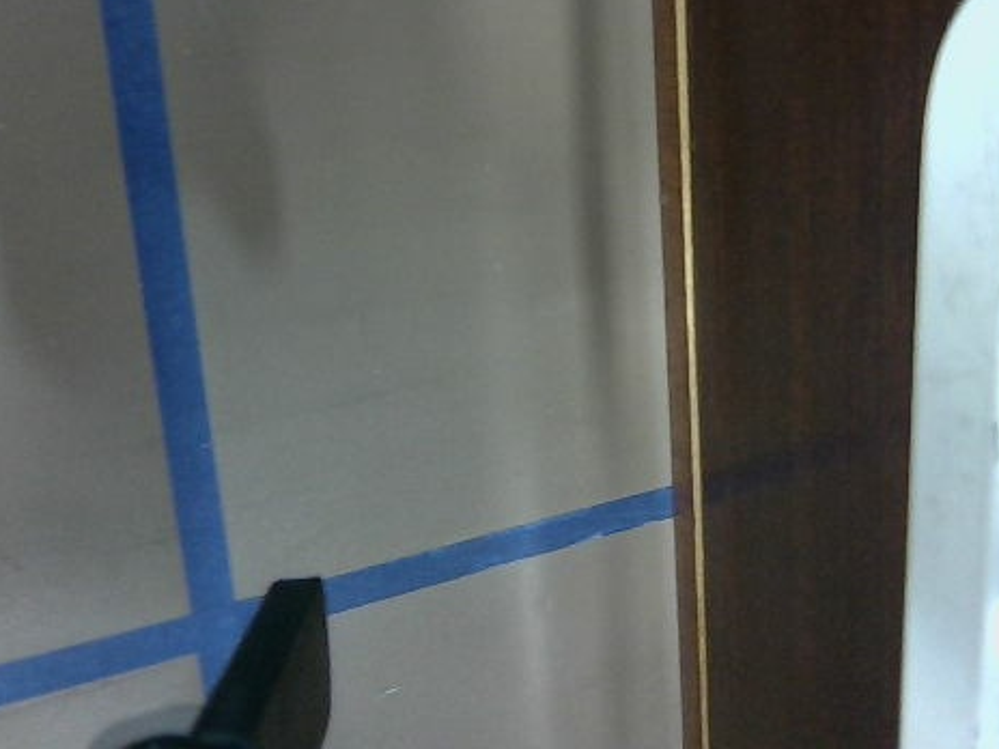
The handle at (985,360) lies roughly 6.8 centimeters from the fingertips.
